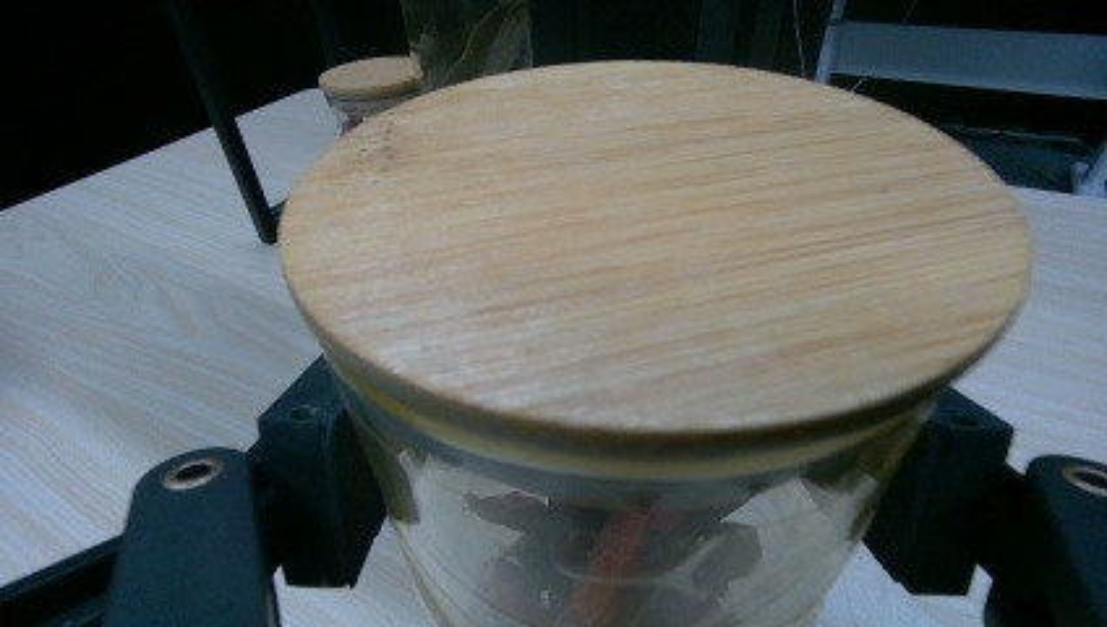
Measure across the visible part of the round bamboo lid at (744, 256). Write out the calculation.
Physical size ≈ 6.8 cm
Edge pixels: (289, 279), (1027, 243)
Size in the image = √((1027 − 289)² + (279 − 243)²) = 739 px
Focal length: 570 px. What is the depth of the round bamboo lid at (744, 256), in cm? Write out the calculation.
Depth = focal length × physical size ÷ size in the image = 570 × 6.8 ÷ 739 = 5.2 cm
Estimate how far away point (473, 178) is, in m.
0.06
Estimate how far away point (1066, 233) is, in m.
0.35
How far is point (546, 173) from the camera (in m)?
0.06
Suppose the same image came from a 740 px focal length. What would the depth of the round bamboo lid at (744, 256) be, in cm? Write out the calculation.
Depth = focal length × physical size ÷ size in the image = 740 × 6.8 ÷ 739 = 6.8 cm
